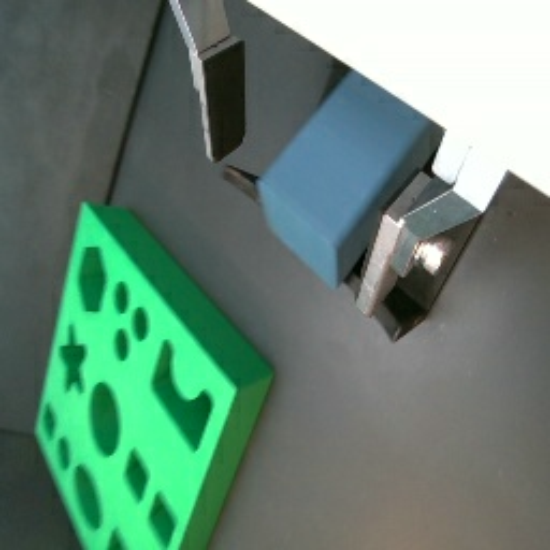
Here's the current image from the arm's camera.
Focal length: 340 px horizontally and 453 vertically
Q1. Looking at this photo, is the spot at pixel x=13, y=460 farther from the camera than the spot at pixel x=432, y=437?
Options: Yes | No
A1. Yes

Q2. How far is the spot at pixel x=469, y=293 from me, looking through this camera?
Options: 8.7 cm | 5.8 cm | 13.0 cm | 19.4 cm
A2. 19.4 cm

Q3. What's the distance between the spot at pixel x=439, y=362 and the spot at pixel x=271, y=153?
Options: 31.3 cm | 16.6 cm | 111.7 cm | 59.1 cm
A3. 16.6 cm

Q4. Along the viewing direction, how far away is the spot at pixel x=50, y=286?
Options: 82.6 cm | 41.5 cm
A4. 41.5 cm

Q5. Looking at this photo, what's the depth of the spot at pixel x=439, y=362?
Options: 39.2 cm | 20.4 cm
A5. 20.4 cm

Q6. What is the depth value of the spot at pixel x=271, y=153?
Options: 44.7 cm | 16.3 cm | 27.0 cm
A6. 27.0 cm

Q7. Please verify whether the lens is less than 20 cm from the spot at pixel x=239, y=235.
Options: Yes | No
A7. No

